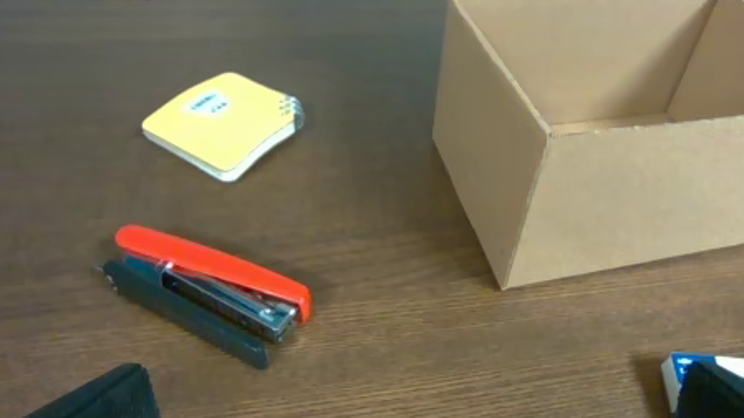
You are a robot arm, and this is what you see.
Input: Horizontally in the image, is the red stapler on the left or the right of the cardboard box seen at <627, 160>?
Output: left
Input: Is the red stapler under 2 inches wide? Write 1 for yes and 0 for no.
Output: 1
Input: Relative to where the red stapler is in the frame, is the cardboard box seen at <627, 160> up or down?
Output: up
